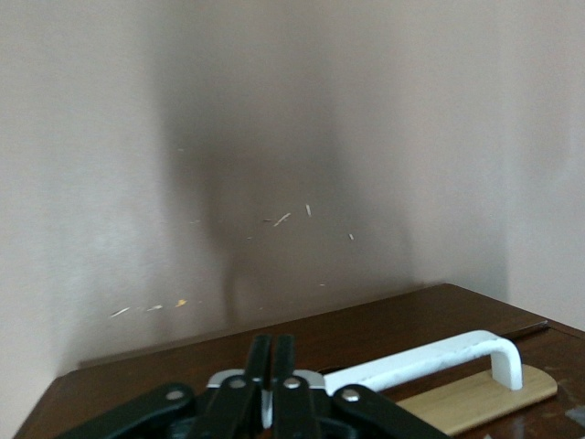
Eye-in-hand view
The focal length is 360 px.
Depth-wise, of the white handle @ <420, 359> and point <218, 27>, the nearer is the white handle @ <420, 359>.
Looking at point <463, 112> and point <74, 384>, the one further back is point <463, 112>.
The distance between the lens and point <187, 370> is 9.6 inches.
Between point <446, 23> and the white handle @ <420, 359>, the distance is 12.1 inches.
